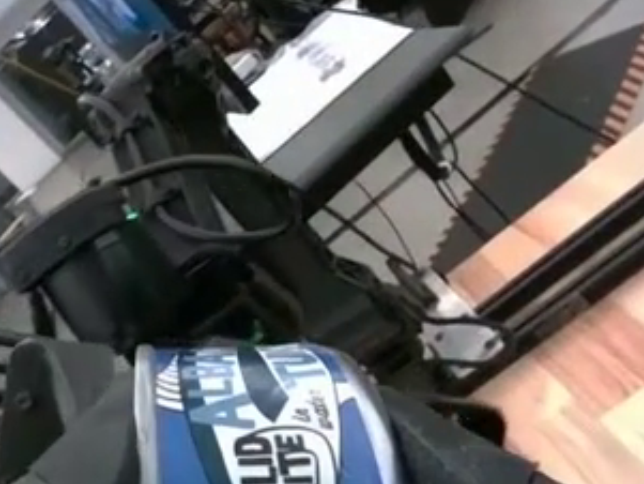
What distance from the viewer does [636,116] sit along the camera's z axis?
8.016 ft

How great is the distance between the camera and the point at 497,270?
0.768 metres

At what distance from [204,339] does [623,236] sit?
1.677ft

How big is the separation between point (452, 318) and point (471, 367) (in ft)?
0.157

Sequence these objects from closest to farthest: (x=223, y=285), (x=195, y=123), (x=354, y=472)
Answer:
(x=354, y=472) → (x=223, y=285) → (x=195, y=123)

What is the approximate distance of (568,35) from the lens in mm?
3167

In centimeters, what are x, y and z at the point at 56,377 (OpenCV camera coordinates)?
(-7.0, 3.6, 17.2)

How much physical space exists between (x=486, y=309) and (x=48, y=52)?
460.3 cm

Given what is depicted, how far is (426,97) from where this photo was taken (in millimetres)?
995

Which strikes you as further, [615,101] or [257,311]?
[615,101]

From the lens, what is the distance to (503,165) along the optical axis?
8.892 feet

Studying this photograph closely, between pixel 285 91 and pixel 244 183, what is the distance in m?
0.694

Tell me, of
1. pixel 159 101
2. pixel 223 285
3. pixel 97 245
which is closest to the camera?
pixel 97 245

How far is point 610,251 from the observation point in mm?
674

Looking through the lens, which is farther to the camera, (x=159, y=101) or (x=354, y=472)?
(x=159, y=101)

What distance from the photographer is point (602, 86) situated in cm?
270.5

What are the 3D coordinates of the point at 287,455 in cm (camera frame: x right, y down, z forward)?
(-0.5, 2.7, 8.8)

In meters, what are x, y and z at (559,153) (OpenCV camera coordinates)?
(0.786, -0.295, 2.563)

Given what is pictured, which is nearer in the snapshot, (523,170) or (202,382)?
(202,382)

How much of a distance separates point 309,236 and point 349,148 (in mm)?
403

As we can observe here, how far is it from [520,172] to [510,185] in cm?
6.6

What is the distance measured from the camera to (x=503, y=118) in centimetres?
297.2

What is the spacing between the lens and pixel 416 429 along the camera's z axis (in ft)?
0.295
